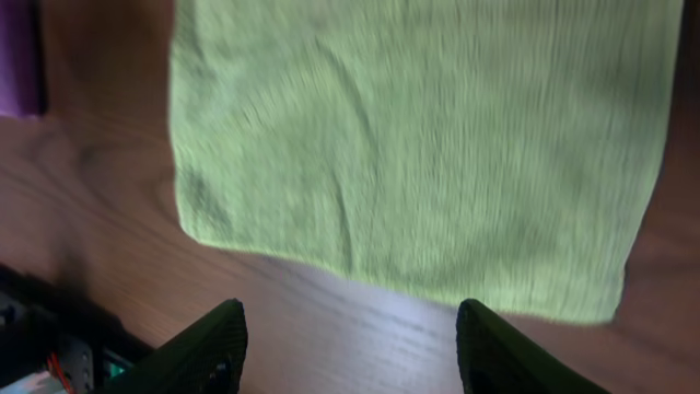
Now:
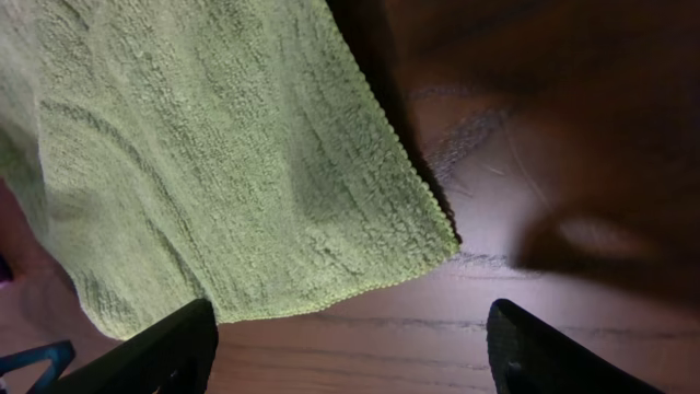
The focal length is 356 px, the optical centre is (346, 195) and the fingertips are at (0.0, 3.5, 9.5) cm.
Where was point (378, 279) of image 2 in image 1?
[546, 311]
